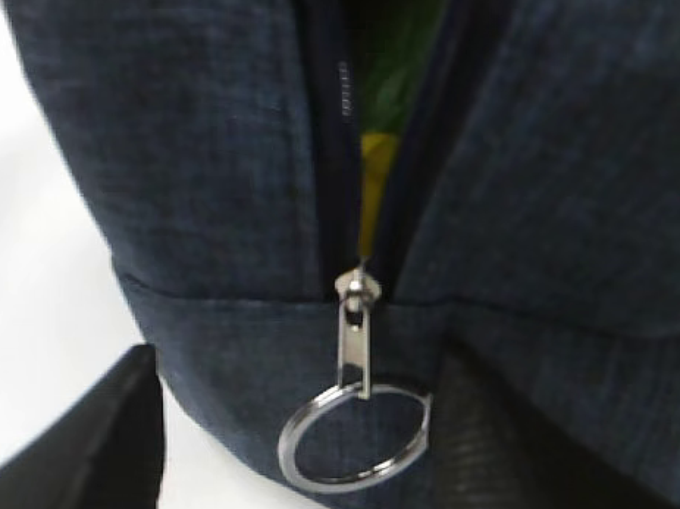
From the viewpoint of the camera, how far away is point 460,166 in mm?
83

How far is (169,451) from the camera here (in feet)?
0.659

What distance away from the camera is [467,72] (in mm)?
75

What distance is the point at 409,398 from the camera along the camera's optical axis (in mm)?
128

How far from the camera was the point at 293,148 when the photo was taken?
0.090 m

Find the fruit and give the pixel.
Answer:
(372, 176)

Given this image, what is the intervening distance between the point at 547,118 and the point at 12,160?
0.894ft

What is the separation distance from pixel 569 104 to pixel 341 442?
8.7cm

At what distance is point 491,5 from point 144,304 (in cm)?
8.2

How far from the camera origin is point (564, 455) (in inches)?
3.40

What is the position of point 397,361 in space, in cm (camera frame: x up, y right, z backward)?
(-1.8, 0.9, -12.0)

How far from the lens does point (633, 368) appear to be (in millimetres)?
112

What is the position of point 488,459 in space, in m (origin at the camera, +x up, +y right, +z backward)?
(-0.026, 0.019, -0.093)

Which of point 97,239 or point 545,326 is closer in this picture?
point 545,326

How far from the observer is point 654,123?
74 millimetres

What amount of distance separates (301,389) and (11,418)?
0.417ft

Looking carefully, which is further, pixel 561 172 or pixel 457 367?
pixel 457 367
